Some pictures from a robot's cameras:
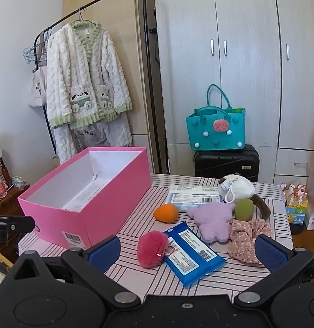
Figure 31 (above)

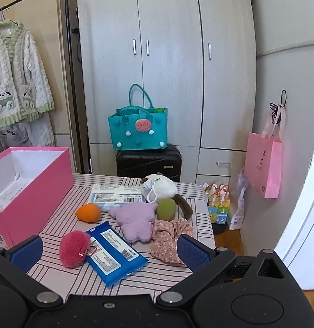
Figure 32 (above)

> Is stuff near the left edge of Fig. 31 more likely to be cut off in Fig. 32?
Yes
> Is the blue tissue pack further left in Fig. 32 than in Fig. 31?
Yes
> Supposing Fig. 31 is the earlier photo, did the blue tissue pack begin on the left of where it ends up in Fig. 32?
No
